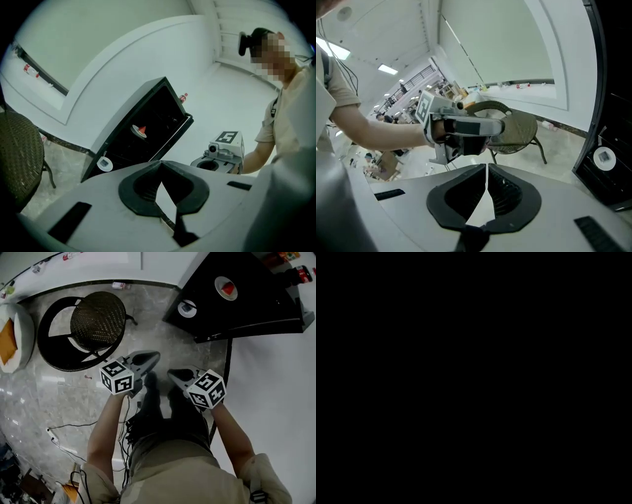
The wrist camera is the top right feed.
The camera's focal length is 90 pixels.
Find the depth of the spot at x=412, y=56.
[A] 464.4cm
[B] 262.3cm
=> B
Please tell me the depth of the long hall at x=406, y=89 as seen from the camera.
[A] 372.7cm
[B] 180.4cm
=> A
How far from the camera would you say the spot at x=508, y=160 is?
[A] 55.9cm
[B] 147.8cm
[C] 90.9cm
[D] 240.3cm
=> C
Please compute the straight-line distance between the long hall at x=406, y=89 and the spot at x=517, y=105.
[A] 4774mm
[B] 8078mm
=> A
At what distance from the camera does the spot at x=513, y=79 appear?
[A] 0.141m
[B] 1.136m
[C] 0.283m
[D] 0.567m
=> B
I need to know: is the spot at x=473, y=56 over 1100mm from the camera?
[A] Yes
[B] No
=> A
